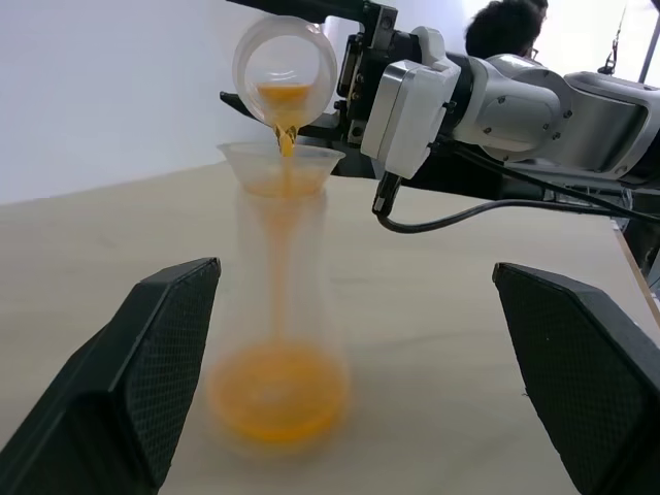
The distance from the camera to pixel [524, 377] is 3 inches.
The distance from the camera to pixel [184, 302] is 3 inches.
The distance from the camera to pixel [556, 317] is 3 inches.
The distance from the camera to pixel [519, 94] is 9 inches.
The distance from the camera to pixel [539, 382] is 3 inches.
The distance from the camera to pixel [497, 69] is 9 inches.
